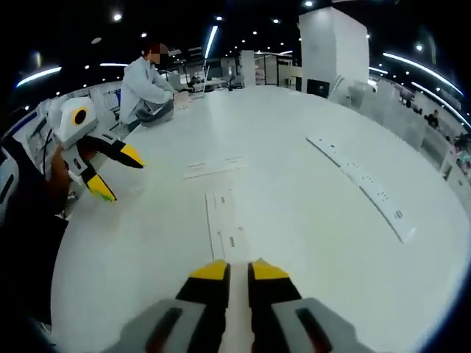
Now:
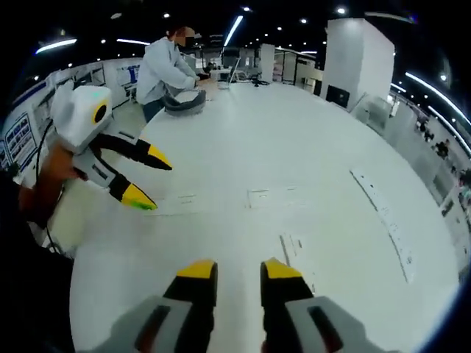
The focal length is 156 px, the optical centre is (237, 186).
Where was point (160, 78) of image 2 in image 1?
[139, 96]
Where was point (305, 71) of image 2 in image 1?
[286, 72]
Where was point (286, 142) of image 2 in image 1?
[242, 126]
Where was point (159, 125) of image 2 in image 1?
[137, 136]
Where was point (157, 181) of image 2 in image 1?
[126, 172]
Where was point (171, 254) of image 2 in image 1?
[123, 218]
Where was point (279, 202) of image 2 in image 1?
[218, 169]
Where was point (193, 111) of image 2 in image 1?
[164, 119]
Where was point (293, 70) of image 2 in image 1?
[275, 73]
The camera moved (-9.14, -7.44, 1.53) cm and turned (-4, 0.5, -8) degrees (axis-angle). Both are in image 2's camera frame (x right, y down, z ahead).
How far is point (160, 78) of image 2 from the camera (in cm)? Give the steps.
In image 1: (139, 96)
Lens distortion: too large to triangulate
Depth by eye ≈ 68.7 cm
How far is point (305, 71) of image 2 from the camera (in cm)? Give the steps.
In image 1: (286, 72)
Lens distortion: too large to triangulate
Depth by eye ≈ 407.4 cm
